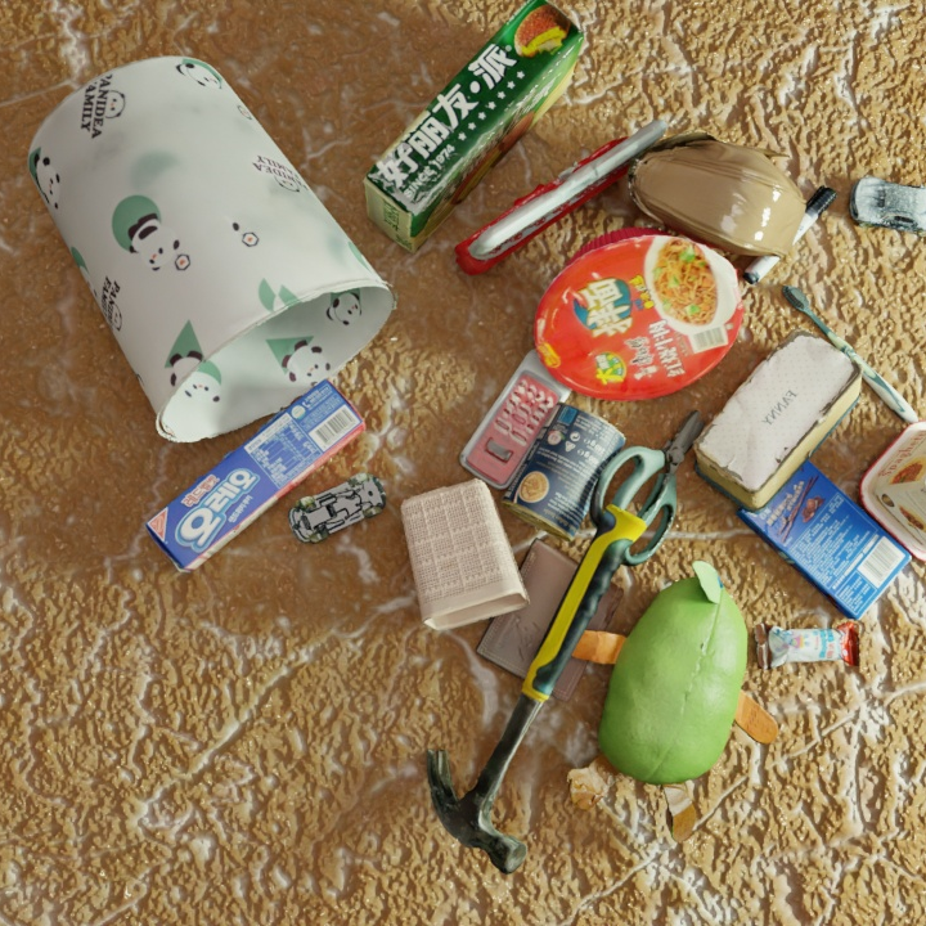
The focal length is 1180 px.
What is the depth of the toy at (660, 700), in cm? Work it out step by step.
Opposite edges: (692, 564), (692, 832)
Actual span ≈ 24.6 cm
Span in the image = 832 - 564 = 268 px
Distance = focal length · actual span / span in the image = 1180 · 24.6 / 268 = 108.3 cm
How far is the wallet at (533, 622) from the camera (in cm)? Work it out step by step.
Opposite edges: (568, 557), (507, 672)
Actual span ≈ 12.2 cm
Span in the image = √((568 - 507)² + (672 - 557)²) = 130 px
Distance = focal length · actual span / span in the image = 1180 · 12.2 / 130 = 110.7 cm
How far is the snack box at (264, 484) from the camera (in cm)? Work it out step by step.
Opposite edges: (163, 551), (346, 400)
Actual span ≈ 21.4 cm
Span in the image = √((346 - 163)² + (551 - 400)²) = 237 px
Distance = focal length · actual span / span in the image = 1180 · 21.4 / 237 = 106.5 cm
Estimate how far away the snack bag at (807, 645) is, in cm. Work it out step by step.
Opposite edges: (757, 646), (858, 643)
Actual span ≈ 9.8 cm
Span in the image = √((858 - 757)² + (646 - 643)²) = 101 px
Distance = focal length · actual span / span in the image = 1180 · 9.8 / 101 = 114.5 cm
